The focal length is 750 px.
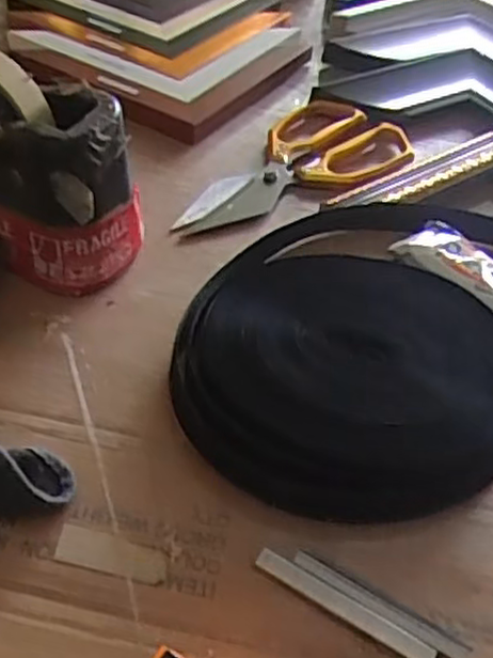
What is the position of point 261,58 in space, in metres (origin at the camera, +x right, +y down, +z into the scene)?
(0.014, -0.252, 0.691)

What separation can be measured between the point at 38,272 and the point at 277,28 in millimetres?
429

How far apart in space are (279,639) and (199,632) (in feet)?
0.118

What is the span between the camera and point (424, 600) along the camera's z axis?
0.357m

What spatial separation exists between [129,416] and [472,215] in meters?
0.299

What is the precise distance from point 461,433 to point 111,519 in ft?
0.619

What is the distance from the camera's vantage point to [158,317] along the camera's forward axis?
1.564 ft

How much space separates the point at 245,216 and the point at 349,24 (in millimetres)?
331

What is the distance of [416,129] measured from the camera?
0.649 meters

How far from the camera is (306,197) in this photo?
0.576m

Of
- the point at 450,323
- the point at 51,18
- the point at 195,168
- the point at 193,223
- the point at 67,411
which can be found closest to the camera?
the point at 67,411

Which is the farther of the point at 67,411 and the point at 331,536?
the point at 67,411

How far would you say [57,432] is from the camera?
1.317 feet

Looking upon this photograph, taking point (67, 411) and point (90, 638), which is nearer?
point (90, 638)

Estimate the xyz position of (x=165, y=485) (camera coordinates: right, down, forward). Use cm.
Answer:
(-4.2, 8.0, 38.5)

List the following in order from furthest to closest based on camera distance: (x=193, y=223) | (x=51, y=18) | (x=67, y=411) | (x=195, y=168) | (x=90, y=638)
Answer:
(x=51, y=18)
(x=195, y=168)
(x=193, y=223)
(x=67, y=411)
(x=90, y=638)

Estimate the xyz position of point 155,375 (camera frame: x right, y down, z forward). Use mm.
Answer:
(-54, 27, 437)

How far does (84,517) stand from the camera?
1.206ft

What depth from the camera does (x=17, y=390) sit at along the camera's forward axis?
418mm

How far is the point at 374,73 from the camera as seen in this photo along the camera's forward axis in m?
0.702

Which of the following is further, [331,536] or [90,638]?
[331,536]

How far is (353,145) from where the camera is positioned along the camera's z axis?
617 mm

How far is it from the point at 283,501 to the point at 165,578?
2.72 inches
